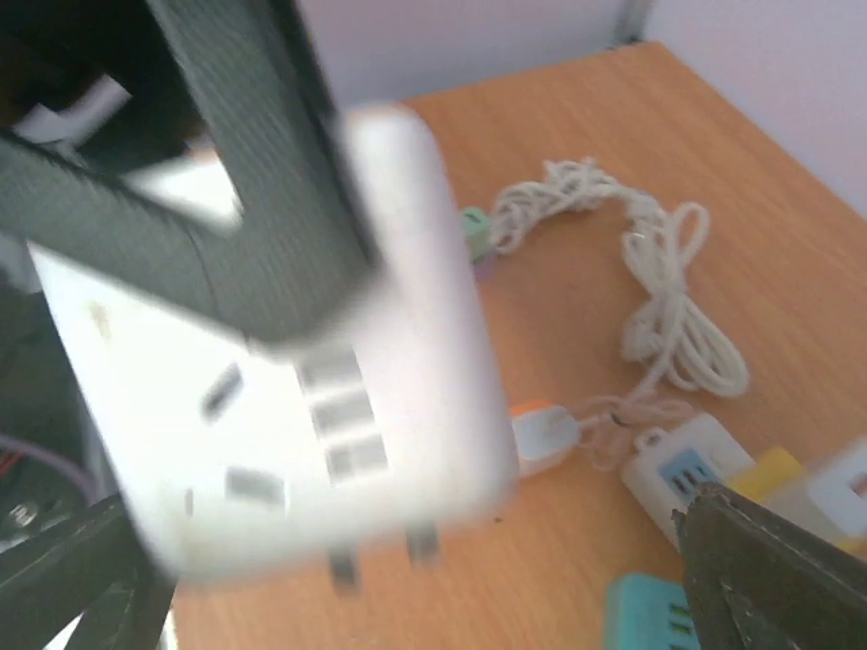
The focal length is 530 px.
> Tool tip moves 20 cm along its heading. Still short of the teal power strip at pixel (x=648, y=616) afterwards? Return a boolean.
False
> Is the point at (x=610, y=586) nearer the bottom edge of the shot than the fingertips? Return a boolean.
True.
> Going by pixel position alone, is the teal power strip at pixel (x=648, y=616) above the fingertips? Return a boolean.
False.
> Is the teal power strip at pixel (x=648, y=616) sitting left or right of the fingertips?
Right.
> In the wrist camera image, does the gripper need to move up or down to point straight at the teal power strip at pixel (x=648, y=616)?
Down.
